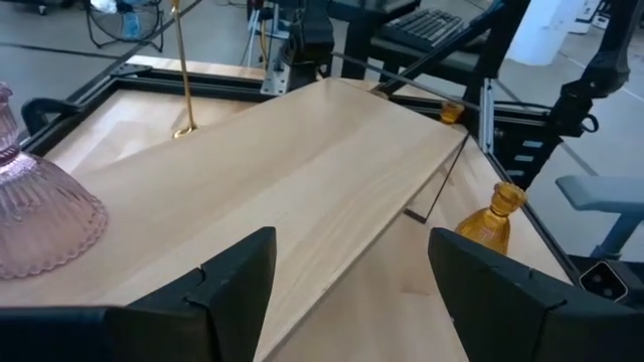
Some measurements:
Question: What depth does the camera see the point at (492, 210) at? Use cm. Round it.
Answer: Estimated at 42 cm.

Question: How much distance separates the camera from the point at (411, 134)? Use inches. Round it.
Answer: 14 in.

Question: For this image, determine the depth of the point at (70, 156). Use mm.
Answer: It's roughly 475 mm from the lens.

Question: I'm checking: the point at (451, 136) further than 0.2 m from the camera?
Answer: Yes.

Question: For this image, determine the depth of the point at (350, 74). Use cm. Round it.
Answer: Its depth is about 91 cm.

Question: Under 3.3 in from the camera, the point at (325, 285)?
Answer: No.

